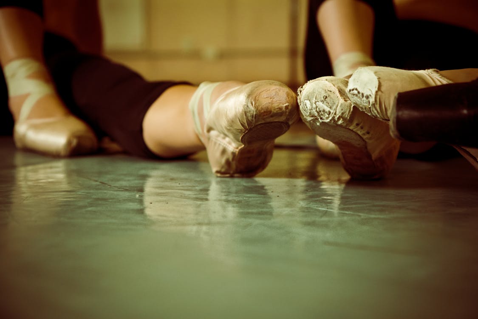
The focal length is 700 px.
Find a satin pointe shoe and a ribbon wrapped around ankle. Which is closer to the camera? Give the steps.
Satin pointe shoe: at (243, 125), depth: about 98.7 cm
Ribbon wrapped around ankle: at (25, 83), depth: about 144.0 cm
Depths: 98.7 < 144.0
Closer: satin pointe shoe
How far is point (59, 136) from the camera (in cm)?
138.5
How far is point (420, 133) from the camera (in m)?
0.833
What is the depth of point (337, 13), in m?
1.248
